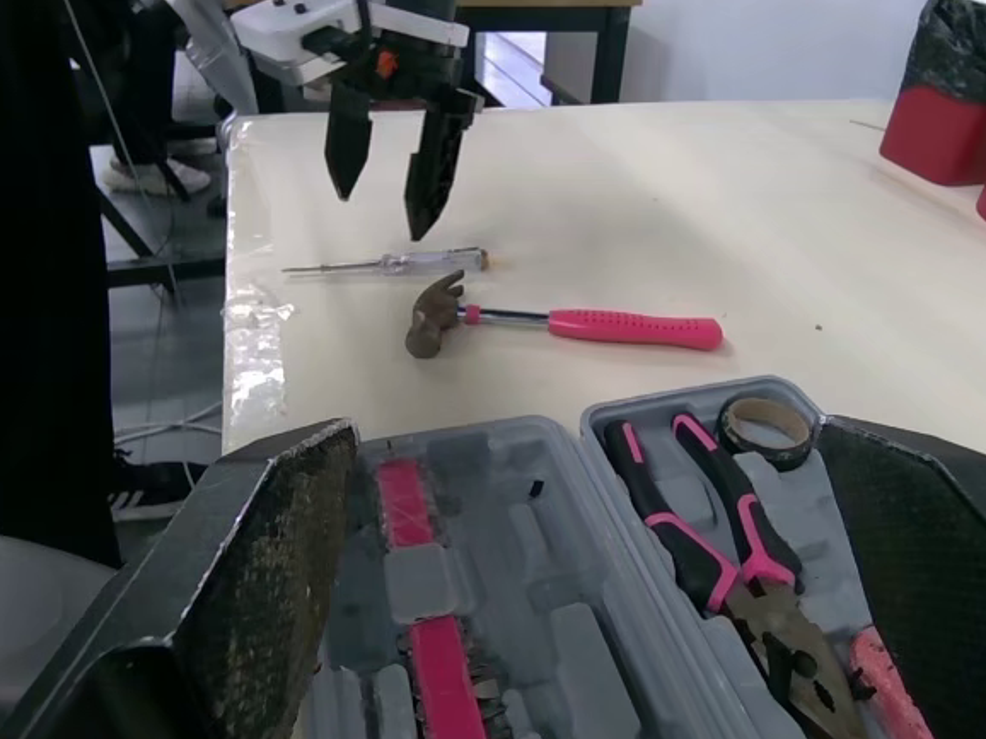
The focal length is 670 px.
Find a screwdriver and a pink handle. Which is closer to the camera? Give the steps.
Screwdriver: at (471, 258), depth ≈ 44.6 cm
Pink handle: at (603, 326), depth ≈ 38.0 cm
Comparison: 38.0 < 44.6
Answer: pink handle
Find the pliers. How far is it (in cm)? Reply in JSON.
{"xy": [754, 594], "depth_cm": 24.5}
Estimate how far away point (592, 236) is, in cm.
49.4
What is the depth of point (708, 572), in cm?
24.3
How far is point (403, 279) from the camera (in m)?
0.431
